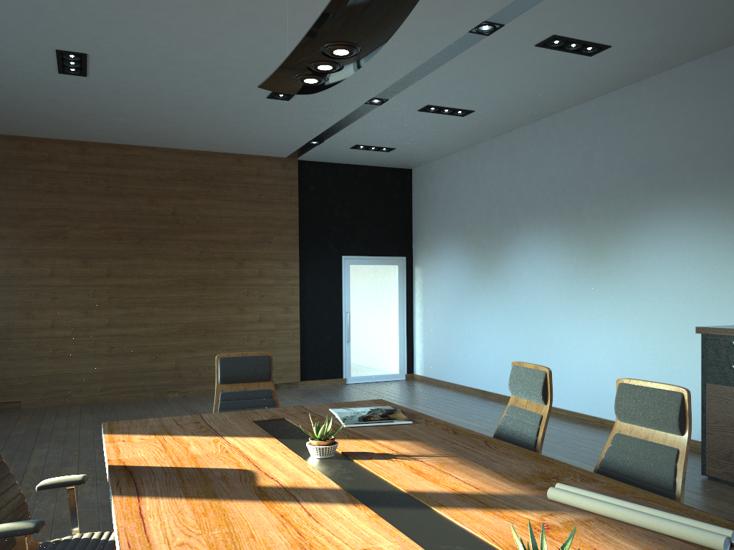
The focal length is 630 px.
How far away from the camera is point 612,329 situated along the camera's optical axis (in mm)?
6998

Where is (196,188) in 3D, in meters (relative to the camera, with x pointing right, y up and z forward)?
(-2.57, 1.75, 9.59)

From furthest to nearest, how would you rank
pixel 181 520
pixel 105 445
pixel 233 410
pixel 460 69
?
pixel 460 69 → pixel 233 410 → pixel 105 445 → pixel 181 520

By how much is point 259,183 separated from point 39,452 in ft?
17.2

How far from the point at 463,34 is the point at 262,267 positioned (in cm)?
552

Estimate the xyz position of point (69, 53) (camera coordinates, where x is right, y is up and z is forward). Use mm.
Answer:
(-2667, 2250, 5687)

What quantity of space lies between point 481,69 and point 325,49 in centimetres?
405

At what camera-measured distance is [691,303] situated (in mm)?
6084

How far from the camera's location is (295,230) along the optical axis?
403 inches

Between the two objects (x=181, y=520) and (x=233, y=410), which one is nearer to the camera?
(x=181, y=520)

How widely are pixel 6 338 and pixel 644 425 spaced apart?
27.5 feet

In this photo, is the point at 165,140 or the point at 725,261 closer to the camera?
the point at 725,261

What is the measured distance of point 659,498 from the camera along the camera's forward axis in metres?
2.23

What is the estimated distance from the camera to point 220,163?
31.9 feet

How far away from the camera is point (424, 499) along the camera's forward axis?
2.25 meters

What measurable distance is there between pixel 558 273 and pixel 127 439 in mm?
5881

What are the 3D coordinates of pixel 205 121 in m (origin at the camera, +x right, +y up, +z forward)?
(-2.03, 2.30, 7.99)

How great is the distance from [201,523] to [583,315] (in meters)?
6.20

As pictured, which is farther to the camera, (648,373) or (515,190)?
(515,190)

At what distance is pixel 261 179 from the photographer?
9.99 m

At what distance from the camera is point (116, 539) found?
2.02 meters

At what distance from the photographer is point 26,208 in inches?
341

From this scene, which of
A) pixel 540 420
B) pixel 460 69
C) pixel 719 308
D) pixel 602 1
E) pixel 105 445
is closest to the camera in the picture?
pixel 105 445
